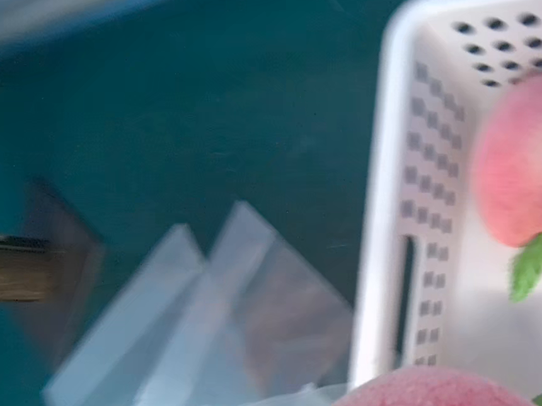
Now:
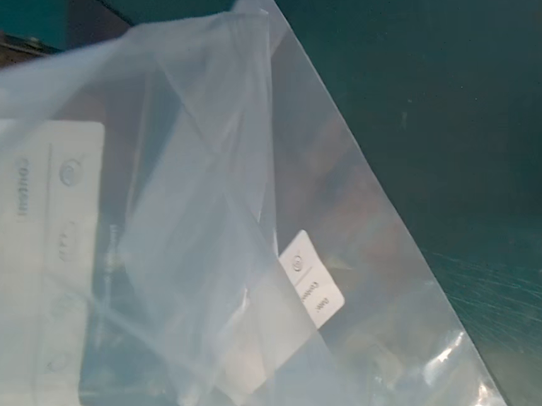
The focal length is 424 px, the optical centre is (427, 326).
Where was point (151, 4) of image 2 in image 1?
[93, 215]
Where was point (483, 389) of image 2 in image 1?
out of view
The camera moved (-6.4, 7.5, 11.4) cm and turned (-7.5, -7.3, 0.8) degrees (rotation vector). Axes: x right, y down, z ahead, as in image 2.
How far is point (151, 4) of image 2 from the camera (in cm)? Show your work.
Same point in image 1: (93, 215)
Lens distortion: small, but non-square pixels can throw off triangulation
Depth by eye ≈ 31.6 cm
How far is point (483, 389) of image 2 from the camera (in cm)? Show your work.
Same point in image 1: out of view, so can't triangulate
Depth by eye ≈ 21.7 cm
